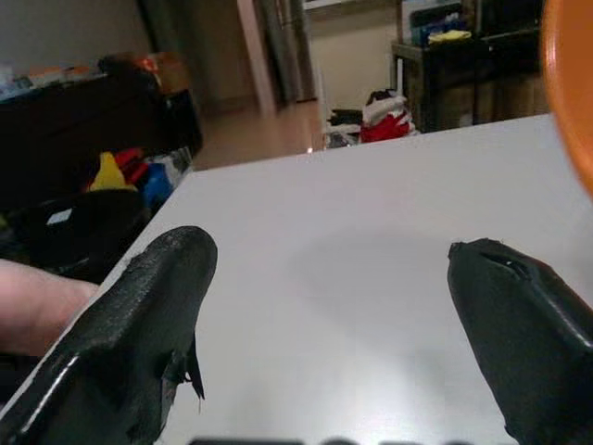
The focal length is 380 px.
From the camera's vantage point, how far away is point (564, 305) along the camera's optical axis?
2.58 inches

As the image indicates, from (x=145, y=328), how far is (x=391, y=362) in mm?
216

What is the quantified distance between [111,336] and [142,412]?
0.017m

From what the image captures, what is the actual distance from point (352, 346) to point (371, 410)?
0.050m

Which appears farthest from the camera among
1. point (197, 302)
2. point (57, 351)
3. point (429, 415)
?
point (429, 415)

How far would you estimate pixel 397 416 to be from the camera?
21.6cm

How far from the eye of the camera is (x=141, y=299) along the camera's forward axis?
0.211ft

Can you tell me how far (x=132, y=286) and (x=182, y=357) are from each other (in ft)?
0.066

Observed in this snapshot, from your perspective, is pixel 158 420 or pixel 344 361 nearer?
pixel 158 420

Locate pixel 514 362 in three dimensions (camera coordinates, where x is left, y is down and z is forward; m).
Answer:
(-0.041, 0.027, 0.073)

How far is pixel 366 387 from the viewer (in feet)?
0.771

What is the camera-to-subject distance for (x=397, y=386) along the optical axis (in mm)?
233

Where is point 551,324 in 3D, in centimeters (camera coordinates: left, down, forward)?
(-4.3, 1.8, 6.5)

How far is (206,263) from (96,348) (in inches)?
1.40

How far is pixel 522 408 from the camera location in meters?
0.071

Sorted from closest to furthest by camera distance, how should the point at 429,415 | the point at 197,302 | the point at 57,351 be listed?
the point at 57,351 → the point at 197,302 → the point at 429,415

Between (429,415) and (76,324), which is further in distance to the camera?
(429,415)

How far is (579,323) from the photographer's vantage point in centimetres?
6.3

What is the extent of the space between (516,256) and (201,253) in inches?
2.69

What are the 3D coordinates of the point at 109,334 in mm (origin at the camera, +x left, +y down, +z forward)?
(30, 18, 59)

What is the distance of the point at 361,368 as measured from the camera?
248 mm

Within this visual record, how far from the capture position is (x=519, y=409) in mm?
72

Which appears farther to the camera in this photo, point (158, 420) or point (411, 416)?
point (411, 416)
